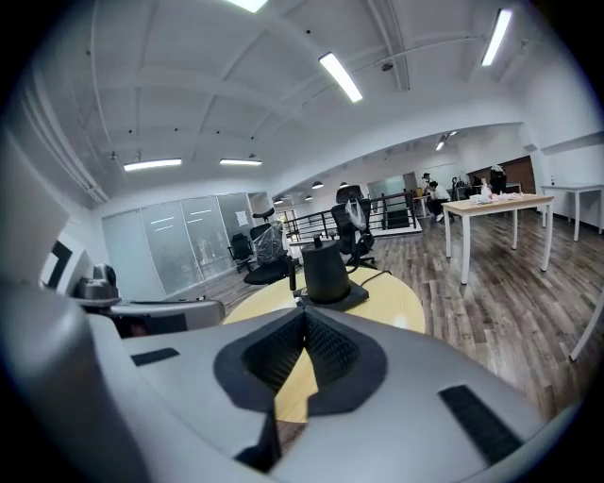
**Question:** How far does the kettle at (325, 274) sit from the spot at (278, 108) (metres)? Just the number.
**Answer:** 4.02

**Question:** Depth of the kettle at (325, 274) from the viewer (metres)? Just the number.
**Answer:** 0.36

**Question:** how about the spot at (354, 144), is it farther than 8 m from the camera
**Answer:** Nope

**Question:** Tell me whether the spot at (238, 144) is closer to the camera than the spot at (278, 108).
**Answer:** Nope

